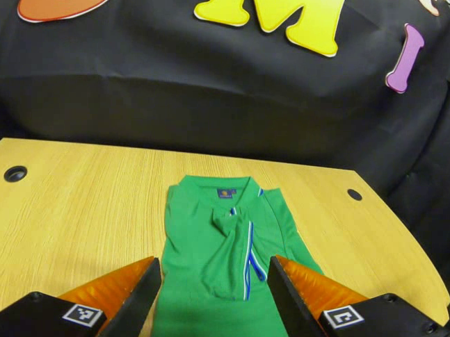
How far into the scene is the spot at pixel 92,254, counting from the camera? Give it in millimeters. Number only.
232
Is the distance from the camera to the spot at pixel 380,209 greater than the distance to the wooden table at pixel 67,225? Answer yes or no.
Yes
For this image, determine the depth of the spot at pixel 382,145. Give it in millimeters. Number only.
631
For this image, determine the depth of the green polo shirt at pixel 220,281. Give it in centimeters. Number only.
24.7
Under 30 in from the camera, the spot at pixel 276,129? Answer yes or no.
Yes
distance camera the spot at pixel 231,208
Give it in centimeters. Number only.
36.4
